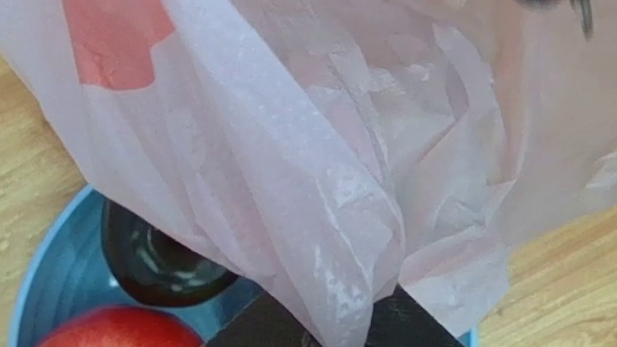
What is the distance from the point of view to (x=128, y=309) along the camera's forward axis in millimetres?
297

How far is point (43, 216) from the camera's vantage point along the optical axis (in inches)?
13.57

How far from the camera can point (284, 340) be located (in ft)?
0.292

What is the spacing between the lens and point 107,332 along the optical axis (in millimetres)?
283

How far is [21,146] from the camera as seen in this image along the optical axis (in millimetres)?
343

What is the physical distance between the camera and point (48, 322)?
33.2 centimetres

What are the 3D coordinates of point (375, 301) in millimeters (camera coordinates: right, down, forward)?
(9, 17, 102)

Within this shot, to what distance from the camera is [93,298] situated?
13.35 inches

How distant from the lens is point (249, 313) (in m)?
0.099

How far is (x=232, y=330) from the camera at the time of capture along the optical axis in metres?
0.093
